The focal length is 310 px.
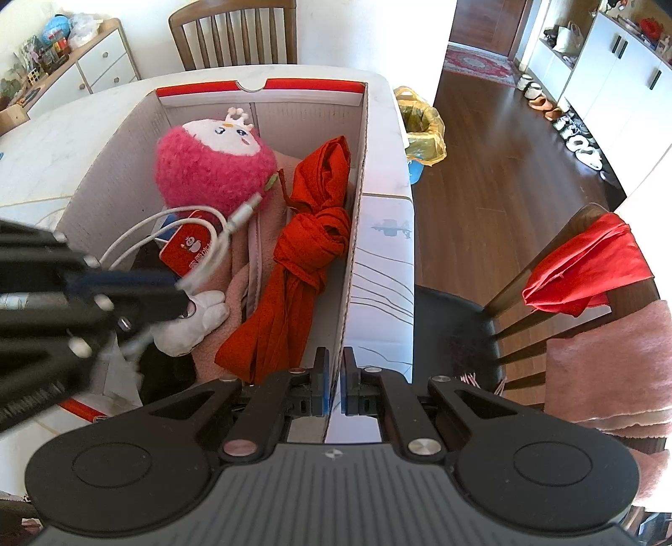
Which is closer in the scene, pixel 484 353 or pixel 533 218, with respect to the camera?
pixel 484 353

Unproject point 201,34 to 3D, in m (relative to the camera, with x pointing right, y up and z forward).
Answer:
(-0.462, 0.866, 0.774)

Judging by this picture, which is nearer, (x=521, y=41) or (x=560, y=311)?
(x=560, y=311)

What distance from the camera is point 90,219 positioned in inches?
7.39

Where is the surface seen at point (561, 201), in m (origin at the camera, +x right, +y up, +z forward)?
(1.172, 0.406, 1.260)

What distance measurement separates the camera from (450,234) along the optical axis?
1.148 metres

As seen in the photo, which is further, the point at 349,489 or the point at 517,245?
the point at 517,245

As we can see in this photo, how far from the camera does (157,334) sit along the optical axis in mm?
168

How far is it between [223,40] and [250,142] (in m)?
1.018

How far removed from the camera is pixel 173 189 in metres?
0.184

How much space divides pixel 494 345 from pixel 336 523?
627 mm

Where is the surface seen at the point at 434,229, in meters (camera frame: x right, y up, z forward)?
(0.392, 0.197, 1.156)

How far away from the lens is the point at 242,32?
80.3 centimetres

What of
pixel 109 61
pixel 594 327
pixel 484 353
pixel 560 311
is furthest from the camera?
pixel 109 61

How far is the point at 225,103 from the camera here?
0.781 ft

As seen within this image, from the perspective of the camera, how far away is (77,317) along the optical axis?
0.288ft

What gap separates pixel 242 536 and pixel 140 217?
11.55 inches

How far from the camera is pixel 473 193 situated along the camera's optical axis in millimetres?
1244

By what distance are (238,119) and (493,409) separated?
0.852ft

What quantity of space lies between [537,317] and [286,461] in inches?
20.35

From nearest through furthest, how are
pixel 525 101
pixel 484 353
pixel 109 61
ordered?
pixel 484 353
pixel 109 61
pixel 525 101

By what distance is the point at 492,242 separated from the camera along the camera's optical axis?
1134 mm

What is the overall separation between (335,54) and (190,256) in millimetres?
1128
